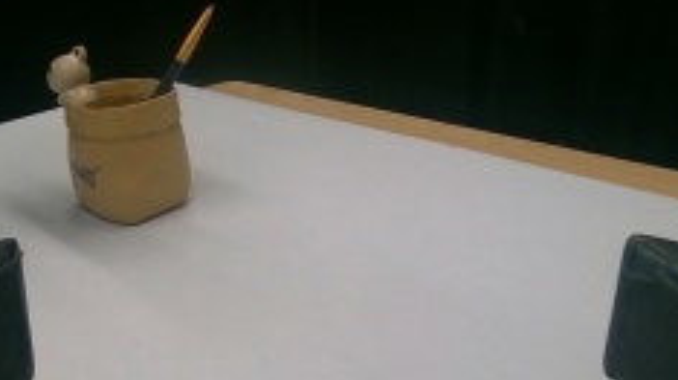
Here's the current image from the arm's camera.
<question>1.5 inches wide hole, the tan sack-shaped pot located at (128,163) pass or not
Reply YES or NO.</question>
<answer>NO</answer>
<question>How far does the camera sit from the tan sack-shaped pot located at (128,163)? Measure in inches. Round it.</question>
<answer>15 inches</answer>
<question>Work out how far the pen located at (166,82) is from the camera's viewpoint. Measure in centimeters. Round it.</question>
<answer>41 centimeters</answer>
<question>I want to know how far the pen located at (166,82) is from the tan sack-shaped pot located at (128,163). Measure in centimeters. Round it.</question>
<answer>6 centimeters</answer>
